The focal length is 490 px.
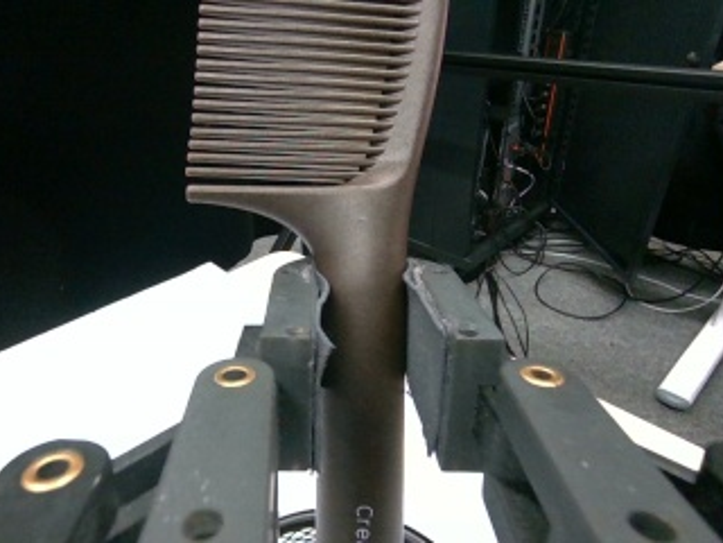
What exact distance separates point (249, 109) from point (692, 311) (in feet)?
5.60

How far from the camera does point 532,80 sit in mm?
900

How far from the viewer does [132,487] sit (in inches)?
2.39

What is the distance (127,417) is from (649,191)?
4.541 feet

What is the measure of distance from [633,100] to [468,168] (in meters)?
0.46

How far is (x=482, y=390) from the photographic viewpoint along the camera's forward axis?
75 millimetres

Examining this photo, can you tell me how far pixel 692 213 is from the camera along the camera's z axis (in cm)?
157.0

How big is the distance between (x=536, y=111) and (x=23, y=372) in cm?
173.4

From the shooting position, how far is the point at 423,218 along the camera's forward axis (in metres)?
1.60

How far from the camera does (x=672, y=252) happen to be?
1667mm

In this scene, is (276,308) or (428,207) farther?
(428,207)

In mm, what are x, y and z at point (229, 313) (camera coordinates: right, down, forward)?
(-114, 36, 413)

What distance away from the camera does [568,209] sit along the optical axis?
1770 millimetres

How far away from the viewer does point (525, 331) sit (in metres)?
1.41

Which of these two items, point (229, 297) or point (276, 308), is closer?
point (276, 308)

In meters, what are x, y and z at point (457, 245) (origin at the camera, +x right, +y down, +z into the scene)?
(0.297, -0.082, 1.575)

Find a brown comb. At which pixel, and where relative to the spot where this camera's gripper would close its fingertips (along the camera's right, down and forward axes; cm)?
(362, 272), offset (0.1, -0.6, -2.0)

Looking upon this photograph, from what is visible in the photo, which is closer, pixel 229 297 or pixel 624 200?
pixel 229 297
